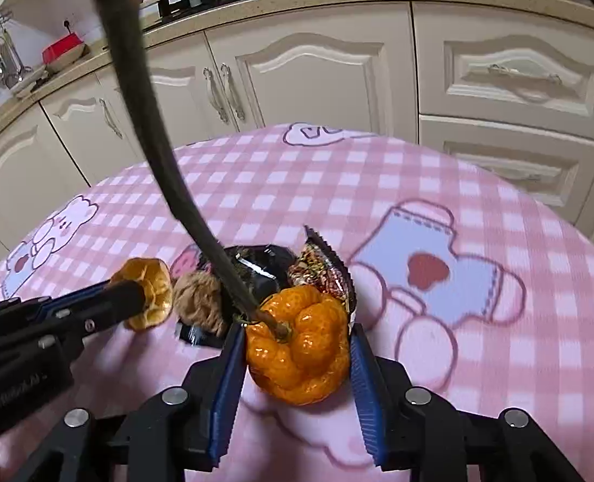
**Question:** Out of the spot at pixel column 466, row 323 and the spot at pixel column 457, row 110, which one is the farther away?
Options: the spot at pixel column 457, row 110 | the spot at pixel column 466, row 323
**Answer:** the spot at pixel column 457, row 110

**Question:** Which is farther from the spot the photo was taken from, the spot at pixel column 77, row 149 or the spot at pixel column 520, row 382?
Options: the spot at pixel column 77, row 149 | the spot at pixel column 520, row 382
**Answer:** the spot at pixel column 77, row 149

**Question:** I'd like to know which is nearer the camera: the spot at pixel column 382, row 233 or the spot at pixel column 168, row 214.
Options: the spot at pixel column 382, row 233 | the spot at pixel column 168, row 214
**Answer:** the spot at pixel column 382, row 233

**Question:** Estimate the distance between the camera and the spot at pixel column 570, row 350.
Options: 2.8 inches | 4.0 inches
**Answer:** 4.0 inches

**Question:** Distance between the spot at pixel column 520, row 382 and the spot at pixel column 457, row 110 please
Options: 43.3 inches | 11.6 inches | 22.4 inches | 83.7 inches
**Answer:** 22.4 inches

